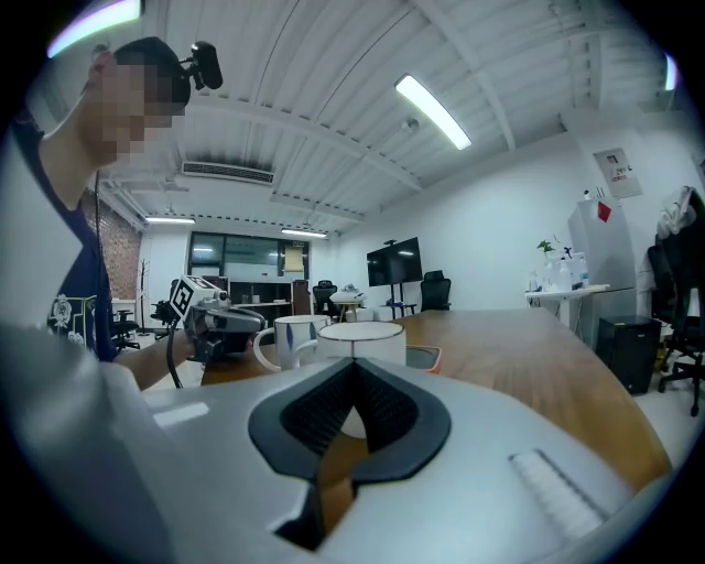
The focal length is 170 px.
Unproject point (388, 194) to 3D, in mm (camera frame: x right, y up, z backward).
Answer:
(726, 1857, -3366)

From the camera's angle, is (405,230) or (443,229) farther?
(405,230)

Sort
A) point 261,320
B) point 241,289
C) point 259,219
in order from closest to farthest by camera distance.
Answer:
point 261,320, point 241,289, point 259,219

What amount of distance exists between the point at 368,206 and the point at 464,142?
2.660 metres

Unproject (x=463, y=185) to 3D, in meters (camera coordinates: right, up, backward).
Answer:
(1.795, 1.559, -2.264)

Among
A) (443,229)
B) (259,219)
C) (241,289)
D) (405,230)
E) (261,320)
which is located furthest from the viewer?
(259,219)

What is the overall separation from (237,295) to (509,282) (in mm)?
3384

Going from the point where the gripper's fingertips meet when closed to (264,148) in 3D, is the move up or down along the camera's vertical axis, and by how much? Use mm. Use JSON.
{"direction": "up", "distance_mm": 1948}

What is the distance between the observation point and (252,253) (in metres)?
4.322

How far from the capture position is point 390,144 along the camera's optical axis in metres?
1.997

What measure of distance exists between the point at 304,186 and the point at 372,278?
230.4cm

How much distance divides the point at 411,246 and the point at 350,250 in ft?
7.750

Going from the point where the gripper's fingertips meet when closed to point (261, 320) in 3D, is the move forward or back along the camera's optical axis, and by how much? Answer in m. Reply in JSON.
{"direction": "forward", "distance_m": 0.153}

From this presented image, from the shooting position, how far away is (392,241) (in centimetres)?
308.5

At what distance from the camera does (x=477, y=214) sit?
2.111 meters

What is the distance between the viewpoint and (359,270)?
168.16 inches

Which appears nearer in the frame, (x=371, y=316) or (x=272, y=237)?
(x=371, y=316)

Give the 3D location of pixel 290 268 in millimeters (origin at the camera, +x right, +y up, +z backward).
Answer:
(-1897, 327, -4681)

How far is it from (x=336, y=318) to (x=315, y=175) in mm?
2900

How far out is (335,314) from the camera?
3.575 meters

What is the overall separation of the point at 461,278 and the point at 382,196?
7.790ft

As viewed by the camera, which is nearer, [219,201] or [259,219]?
[219,201]

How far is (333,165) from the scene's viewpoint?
2.444 metres

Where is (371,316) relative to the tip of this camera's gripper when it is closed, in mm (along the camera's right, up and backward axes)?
(371, -759, -3441)

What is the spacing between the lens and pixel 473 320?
1.766 feet

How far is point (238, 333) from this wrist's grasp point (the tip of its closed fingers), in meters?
0.256

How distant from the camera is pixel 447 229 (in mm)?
2522
